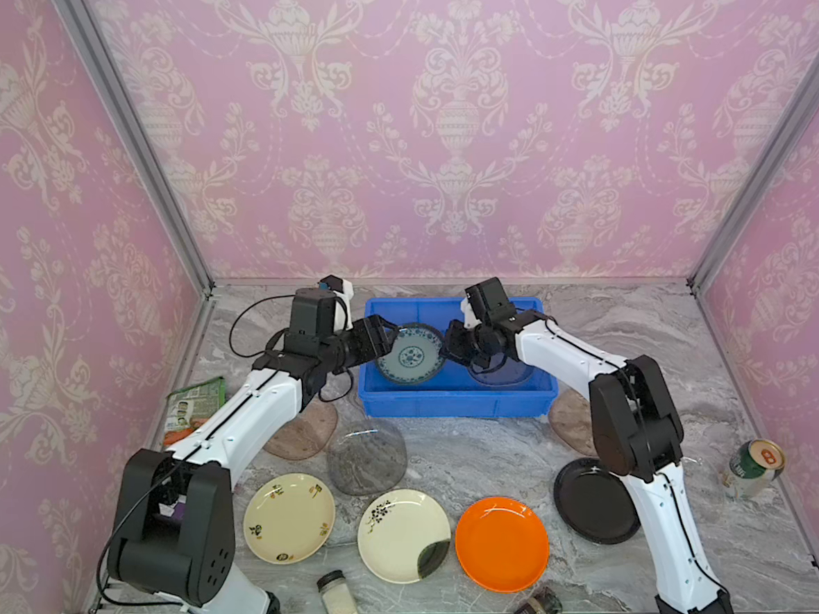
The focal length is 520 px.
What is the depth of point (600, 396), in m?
0.614
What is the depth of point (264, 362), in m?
0.656
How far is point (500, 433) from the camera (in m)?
0.986
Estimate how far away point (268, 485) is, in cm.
90.5
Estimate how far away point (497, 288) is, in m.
0.869
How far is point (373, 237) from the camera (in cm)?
117.7
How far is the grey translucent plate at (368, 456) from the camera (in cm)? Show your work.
True span ≈ 14.8 cm
Edges: (327, 456), (408, 456)
Apparent span = 408 - 327 = 81 px
Depth = focal length * true span / apparent span = 520 * 14.8 / 81 = 95.0 cm
